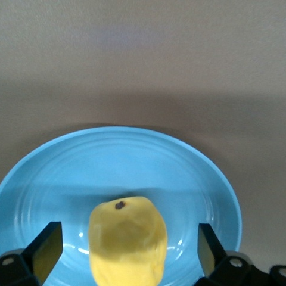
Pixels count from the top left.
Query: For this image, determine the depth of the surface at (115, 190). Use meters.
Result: 0.191m.
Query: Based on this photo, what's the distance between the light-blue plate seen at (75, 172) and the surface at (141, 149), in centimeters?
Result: 5.6cm.
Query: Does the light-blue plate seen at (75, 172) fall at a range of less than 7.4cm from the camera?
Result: Nope.
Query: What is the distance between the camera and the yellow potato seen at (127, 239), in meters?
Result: 0.154m.
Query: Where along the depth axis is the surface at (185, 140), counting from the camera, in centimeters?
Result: 18.5cm.
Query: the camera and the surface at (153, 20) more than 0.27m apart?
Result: Nope.
